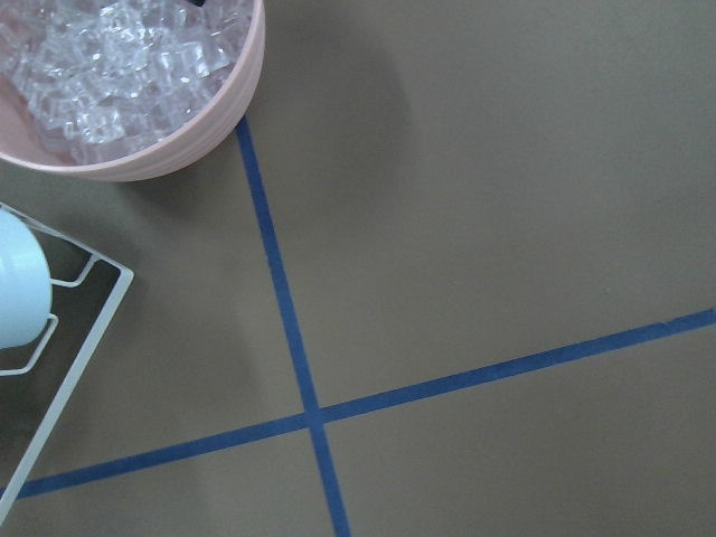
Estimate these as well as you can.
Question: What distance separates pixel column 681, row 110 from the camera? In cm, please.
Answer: 35.0

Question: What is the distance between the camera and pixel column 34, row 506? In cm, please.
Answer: 34.2

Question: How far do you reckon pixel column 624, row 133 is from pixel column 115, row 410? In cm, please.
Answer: 38.9

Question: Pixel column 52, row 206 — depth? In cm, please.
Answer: 37.2

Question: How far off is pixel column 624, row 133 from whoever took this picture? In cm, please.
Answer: 35.0

